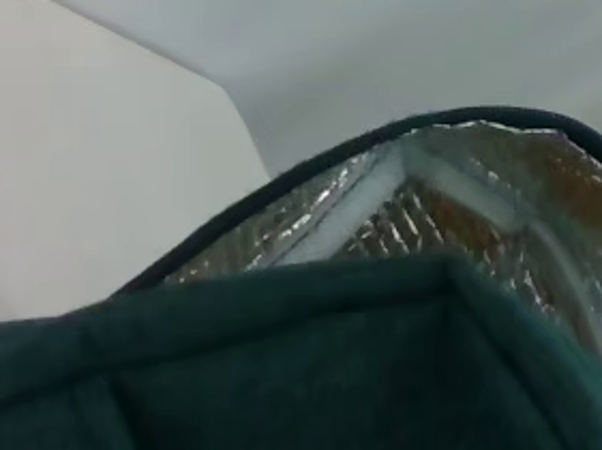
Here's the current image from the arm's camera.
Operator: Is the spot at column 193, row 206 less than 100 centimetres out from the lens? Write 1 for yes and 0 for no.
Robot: 1
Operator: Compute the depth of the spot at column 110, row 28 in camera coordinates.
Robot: 69.5 centimetres
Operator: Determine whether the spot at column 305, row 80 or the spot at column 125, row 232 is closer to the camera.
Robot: The spot at column 125, row 232
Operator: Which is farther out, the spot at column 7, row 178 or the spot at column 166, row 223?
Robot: The spot at column 166, row 223
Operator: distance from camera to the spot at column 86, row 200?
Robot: 57.1 centimetres
